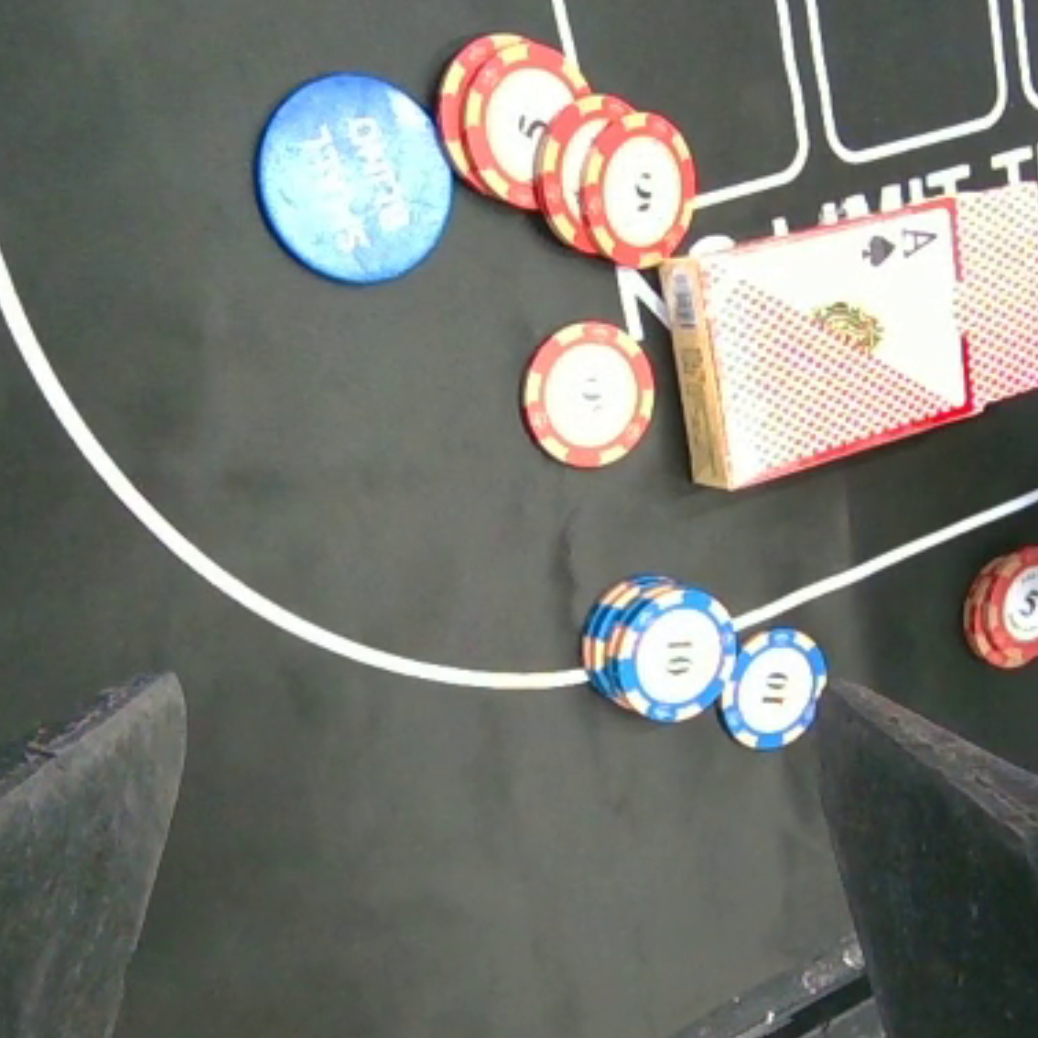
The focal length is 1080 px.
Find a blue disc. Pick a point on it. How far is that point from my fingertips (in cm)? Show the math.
Where the fingertips would meet: pixel (496, 705), depth: about 14.9 cm
Blue disc: pixel (350, 166), depth: about 26.2 cm
Ahead = object depth - fingertip depth = 26.2 - 14.9 = 11.3 cm
Right of the fingertips: about -3.7 cm
Down from the fingertips: about -11.8 cm
Total distance = sqrt(ahead^2 + right^2 + down^2) = sqrt(11.3^2 + (-3.7)^2 + (-11.8)^2) = 16.8 cm
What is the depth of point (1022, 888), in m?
0.090
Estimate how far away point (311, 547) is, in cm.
28.1
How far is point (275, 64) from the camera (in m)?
0.255
